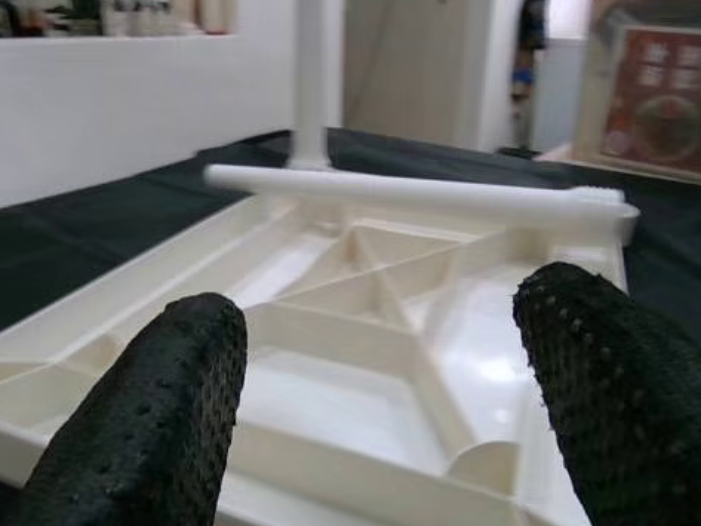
Operator: Are the camera and point (132,384) less than 10 centimeters apart?
Robot: yep
Operator: Point (571,436) to point (154,371), how far? Answer in a sentence.
Robot: It's about 5.5 centimeters.
Operator: Work out how far point (154,371) is from the camera's viewpoint. Tell me briefly.
Robot: Somewhere near 7.3 centimeters.
